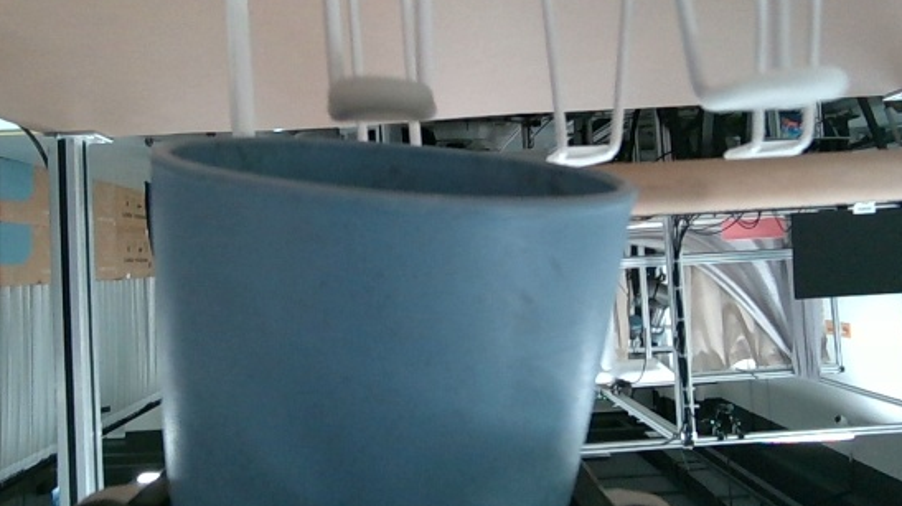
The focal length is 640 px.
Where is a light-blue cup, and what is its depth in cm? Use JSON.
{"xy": [383, 313], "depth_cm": 8.0}
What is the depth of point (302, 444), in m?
0.089
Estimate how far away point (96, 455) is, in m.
0.798
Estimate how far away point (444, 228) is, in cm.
7.6
